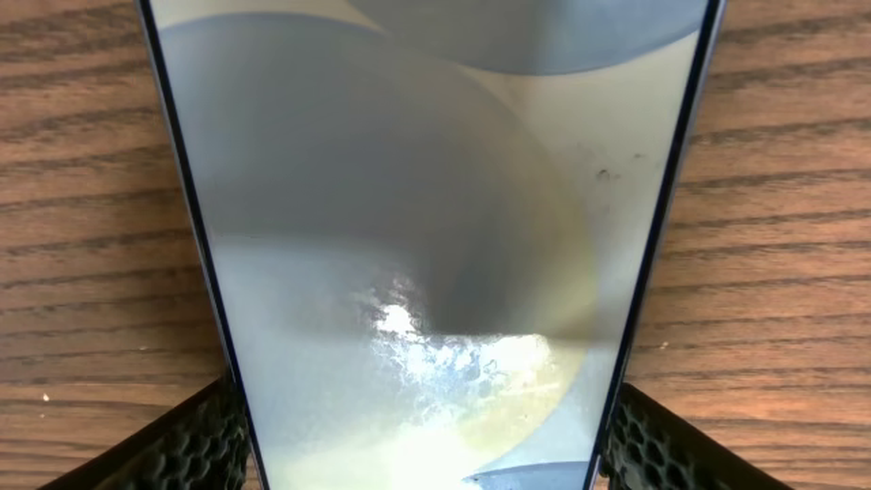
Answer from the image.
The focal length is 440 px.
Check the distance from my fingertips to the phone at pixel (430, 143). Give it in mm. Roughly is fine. About 57 mm
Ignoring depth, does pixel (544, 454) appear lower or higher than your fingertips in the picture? Lower
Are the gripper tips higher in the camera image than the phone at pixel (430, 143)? No
